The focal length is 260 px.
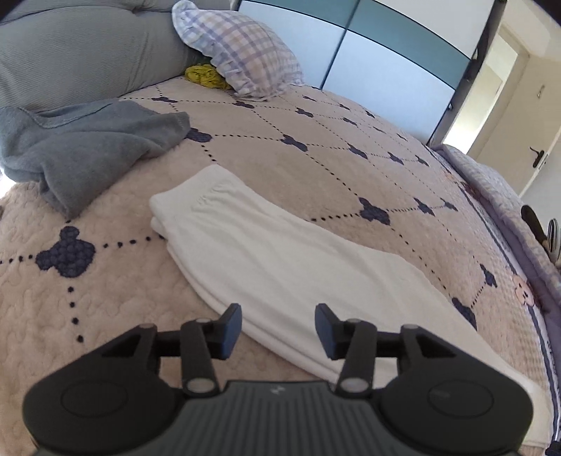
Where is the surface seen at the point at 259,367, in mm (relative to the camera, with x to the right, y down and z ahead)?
(-13, 87, 175)

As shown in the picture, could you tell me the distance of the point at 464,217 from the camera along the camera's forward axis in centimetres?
61.6

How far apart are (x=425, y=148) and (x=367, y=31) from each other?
3.034 feet

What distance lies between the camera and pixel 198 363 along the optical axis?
0.069 metres

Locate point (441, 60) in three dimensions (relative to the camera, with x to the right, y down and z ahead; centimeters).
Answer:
(114.8, -130.0, 120.6)

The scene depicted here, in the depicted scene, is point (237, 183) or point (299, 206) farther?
point (299, 206)

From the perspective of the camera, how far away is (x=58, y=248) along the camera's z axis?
0.584ft

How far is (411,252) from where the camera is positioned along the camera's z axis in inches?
14.08

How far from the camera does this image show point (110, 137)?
251mm

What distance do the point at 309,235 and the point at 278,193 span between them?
92mm

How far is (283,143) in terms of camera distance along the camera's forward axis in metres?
0.489

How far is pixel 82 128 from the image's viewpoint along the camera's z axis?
0.868 ft

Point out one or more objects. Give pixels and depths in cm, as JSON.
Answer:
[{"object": "grey garment", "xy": [80, 151], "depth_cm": 21.6}, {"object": "yellow cloth", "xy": [204, 75], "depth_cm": 65.2}, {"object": "checked pillow", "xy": [245, 60], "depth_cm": 61.3}, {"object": "white trousers", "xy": [280, 267], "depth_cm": 24.3}, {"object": "bedspread", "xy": [315, 175], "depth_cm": 42.9}]

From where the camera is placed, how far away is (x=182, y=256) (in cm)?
20.7

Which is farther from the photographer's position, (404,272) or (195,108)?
(195,108)

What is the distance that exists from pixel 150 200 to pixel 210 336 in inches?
6.01

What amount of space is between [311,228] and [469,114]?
123.44 inches

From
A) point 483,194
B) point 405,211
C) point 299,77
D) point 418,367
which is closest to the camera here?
point 418,367
